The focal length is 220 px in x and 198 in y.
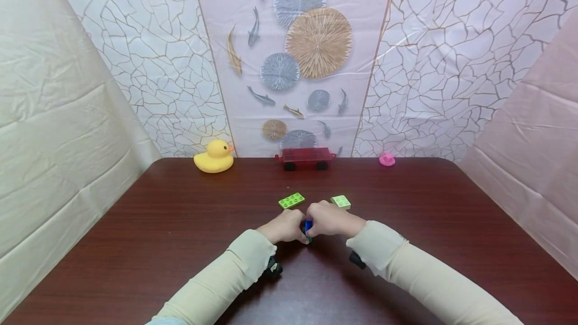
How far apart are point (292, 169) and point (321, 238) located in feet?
0.91

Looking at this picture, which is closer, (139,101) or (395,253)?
(395,253)

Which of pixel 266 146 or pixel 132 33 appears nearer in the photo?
pixel 132 33

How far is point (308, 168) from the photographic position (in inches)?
27.45

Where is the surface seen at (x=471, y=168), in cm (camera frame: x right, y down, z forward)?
(54.3, 2.2, 63.3)

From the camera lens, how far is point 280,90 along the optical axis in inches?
22.83

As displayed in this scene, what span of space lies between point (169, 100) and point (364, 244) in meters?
0.63

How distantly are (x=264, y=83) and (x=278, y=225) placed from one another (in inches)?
15.54

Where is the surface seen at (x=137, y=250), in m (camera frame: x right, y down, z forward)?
(-0.317, 0.211, 0.470)

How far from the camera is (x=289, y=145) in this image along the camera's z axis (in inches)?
28.07

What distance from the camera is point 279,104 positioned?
0.61 m

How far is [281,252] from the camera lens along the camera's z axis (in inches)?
18.09

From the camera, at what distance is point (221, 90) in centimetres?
60.2

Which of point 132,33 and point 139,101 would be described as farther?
point 139,101

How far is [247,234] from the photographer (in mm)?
377

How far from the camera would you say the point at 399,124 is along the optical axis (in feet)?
2.11

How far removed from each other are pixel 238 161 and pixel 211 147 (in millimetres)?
120

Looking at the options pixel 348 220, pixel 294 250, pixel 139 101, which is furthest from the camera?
pixel 139 101

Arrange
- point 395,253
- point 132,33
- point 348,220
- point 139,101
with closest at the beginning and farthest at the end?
point 395,253 < point 348,220 < point 132,33 < point 139,101

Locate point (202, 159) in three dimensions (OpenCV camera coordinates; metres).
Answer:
(-0.256, -0.008, 0.681)

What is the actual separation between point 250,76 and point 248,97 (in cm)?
6.4

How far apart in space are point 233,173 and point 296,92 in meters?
0.34

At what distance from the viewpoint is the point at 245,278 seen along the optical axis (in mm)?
343
